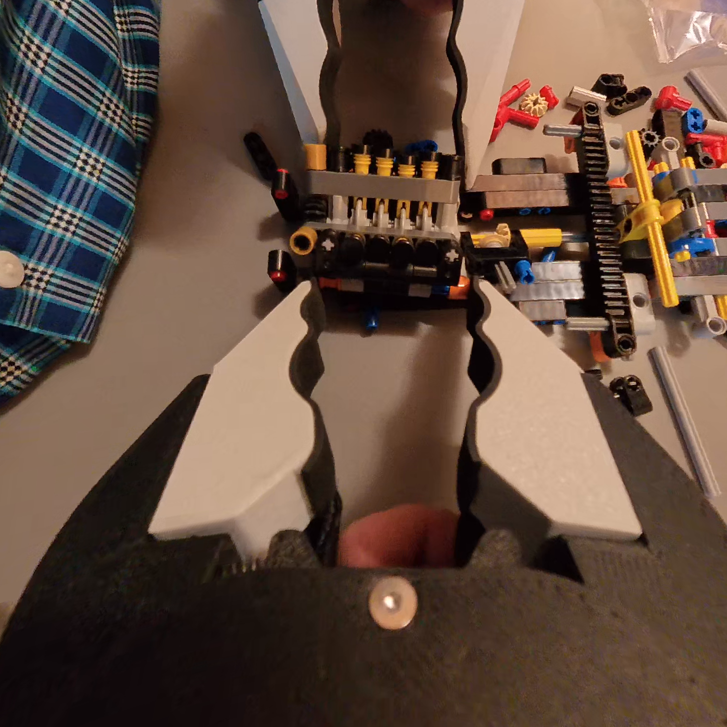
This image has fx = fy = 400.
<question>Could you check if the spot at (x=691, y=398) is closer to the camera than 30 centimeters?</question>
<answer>yep</answer>
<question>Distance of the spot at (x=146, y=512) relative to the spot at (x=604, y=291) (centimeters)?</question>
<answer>~14.7 centimeters</answer>
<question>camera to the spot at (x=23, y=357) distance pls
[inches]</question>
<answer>~5.8 inches</answer>
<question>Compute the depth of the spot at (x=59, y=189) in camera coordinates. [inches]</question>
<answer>~5.5 inches</answer>
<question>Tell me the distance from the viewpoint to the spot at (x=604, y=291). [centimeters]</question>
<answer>~13.7 centimeters</answer>
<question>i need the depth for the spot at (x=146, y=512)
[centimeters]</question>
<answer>~6.9 centimeters</answer>
